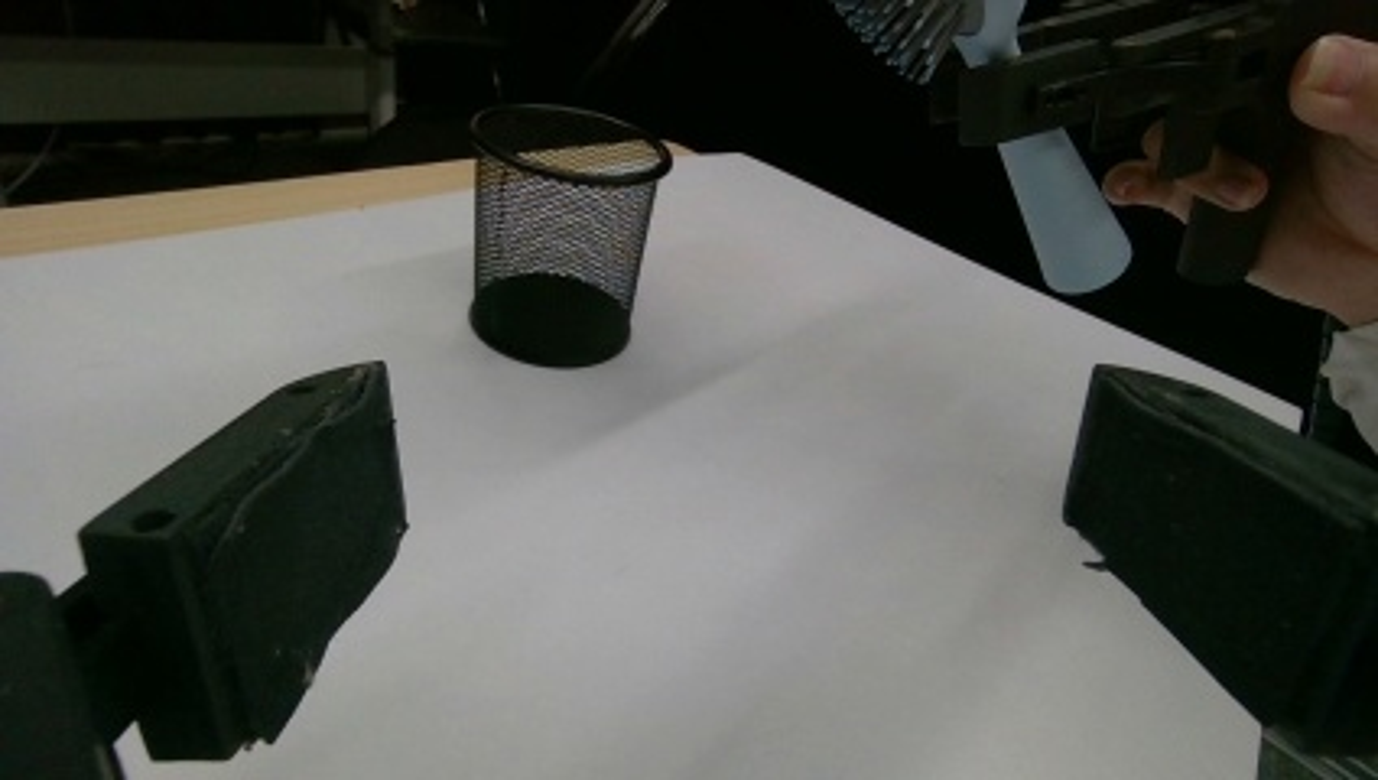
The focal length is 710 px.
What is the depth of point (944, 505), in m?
0.322
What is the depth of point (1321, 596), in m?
0.063
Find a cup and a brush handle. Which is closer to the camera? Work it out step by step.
Cup: pixel (554, 183), depth ≈ 28.5 cm
Brush handle: pixel (1074, 229), depth ≈ 24.2 cm
Depths: 24.2 < 28.5
Closer: brush handle
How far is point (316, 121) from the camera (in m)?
2.019
